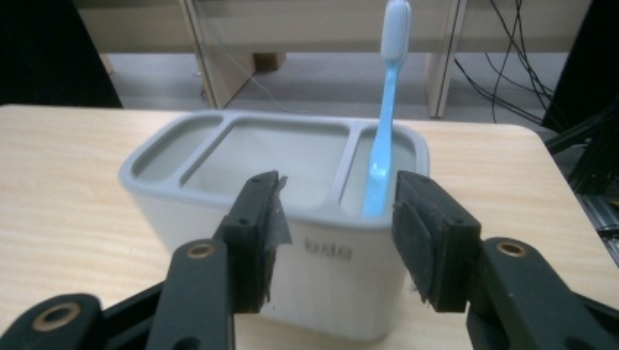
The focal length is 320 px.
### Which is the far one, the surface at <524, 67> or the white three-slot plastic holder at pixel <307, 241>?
surface at <524, 67>

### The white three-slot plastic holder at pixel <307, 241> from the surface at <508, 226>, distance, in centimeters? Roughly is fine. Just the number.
20

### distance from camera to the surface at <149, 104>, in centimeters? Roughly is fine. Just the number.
193

